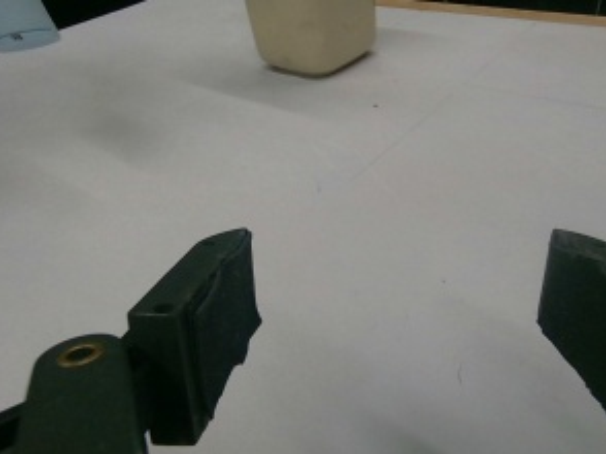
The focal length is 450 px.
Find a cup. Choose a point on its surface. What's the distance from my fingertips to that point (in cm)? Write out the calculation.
Where the fingertips would meet: at (397, 282), depth ≈ 11.2 cm
Cup: at (312, 34), depth ≈ 31.6 cm
Forward = object depth − fingertip depth = 31.6 − 11.2 = 20.4 cm
Right of the fingertips ≈ -4.3 cm
Down from the fingertips ≈ -16.1 cm
Straight-line distance = √(forward² + right² + down²) = √(20.4² + (-4.3)² + (-16.1)²) = 26.3 cm
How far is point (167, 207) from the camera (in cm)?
23.7
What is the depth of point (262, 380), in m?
0.15
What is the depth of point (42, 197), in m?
0.26
